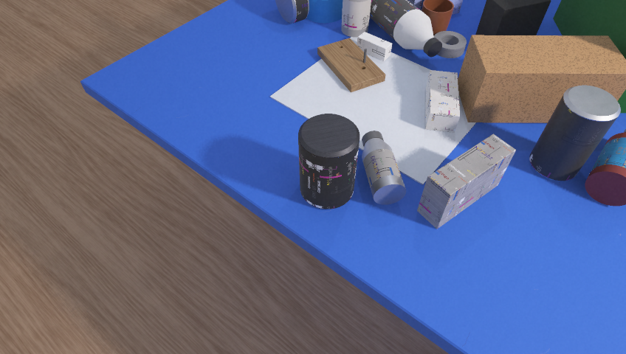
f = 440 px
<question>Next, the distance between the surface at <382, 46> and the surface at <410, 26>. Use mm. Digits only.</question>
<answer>58</answer>
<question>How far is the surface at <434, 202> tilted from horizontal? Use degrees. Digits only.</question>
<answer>90</answer>
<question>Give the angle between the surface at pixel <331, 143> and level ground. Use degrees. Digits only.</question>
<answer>0</answer>
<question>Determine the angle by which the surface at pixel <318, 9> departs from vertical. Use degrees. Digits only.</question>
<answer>0</answer>
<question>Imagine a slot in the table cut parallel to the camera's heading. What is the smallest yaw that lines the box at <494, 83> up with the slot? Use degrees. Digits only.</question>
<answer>89</answer>
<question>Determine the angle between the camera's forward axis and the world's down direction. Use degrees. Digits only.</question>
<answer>40</answer>
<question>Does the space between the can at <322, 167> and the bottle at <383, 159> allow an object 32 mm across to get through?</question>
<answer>no</answer>
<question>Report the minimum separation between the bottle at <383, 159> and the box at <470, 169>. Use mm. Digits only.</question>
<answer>20</answer>
